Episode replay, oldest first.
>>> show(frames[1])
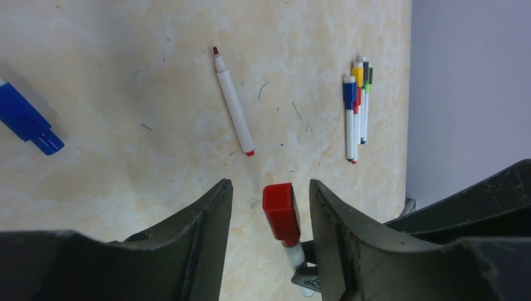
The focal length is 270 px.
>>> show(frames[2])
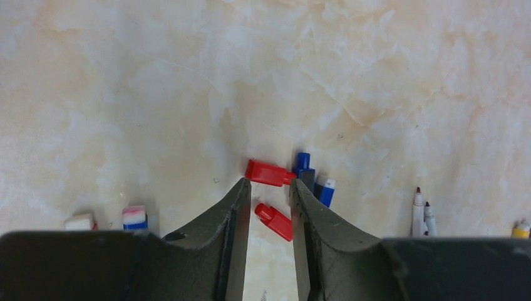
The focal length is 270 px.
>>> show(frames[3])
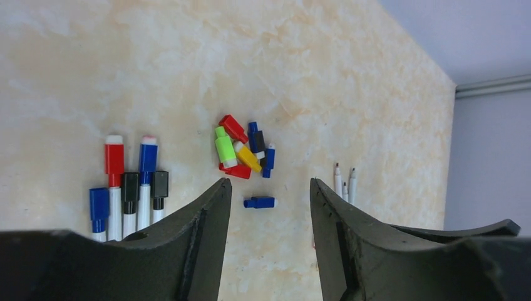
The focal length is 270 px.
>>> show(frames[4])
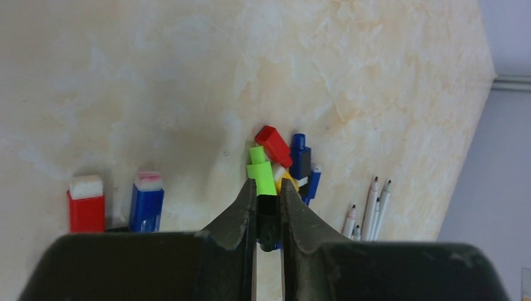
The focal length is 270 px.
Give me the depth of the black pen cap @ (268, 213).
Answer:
12.8 cm
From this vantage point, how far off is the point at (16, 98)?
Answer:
10.0 cm
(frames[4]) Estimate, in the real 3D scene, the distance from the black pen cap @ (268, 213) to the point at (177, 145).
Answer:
6.2 cm
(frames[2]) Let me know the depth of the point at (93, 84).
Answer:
14.0 cm
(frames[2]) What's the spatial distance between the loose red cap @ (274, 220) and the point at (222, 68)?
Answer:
10.5 cm
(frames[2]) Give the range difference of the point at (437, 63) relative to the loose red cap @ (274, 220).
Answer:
6.5 cm
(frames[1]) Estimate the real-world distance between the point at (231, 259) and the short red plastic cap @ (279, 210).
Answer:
15.2 cm
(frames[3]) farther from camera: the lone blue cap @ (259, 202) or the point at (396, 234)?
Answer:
The lone blue cap @ (259, 202)
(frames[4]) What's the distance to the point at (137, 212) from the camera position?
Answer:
13.0 cm
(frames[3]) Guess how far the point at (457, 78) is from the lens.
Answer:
68.6 cm
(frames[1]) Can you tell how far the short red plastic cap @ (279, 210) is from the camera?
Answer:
10.7 cm
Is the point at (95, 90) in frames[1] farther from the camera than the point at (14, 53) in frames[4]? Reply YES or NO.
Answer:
YES
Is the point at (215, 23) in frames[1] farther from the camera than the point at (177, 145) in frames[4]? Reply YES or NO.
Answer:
YES
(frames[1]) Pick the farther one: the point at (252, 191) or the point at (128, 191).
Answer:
The point at (252, 191)
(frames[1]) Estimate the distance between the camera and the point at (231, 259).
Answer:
23.5 cm
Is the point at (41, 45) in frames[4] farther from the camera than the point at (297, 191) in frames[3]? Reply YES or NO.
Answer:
NO
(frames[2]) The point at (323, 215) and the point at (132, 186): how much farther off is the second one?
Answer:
6.1 cm
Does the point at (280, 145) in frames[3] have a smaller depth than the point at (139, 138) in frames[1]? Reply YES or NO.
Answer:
NO
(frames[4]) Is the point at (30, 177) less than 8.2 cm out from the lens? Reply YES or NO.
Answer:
NO
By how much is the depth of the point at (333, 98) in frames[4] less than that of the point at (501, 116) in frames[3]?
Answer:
43.0 cm
